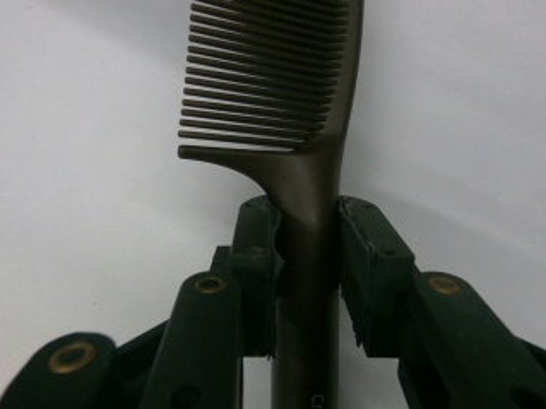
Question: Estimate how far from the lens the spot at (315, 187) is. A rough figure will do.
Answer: 0.08 m

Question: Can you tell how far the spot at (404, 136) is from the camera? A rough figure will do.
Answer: 0.13 m

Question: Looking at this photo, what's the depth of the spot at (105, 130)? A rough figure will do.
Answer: 0.14 m

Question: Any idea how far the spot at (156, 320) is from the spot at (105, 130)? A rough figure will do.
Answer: 0.07 m

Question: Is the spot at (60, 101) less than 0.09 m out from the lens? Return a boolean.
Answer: false

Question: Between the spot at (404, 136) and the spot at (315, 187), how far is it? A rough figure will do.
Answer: 0.06 m

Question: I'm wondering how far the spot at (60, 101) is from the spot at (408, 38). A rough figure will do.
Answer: 0.13 m

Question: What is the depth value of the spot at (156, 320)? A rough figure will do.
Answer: 0.13 m

